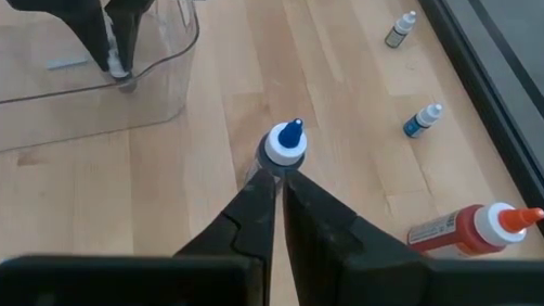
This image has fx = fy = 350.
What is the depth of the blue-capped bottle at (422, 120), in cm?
33.4
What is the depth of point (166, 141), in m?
0.321
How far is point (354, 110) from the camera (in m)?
0.366
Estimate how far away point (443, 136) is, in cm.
36.6
